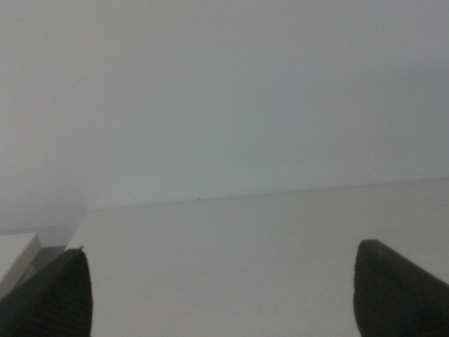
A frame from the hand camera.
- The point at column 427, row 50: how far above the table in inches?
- 7.5 inches
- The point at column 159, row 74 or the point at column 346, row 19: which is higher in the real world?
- The point at column 346, row 19
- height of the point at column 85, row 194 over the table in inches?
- 1.1 inches
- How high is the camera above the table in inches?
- 11.1 inches
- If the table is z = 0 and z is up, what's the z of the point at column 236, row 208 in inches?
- 0.0 inches
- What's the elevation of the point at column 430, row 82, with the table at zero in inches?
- 5.8 inches
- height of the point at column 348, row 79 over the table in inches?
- 6.4 inches
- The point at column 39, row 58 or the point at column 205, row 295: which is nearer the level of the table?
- The point at column 205, row 295
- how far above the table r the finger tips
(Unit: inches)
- 8.4 inches
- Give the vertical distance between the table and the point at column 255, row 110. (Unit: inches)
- 5.2 inches
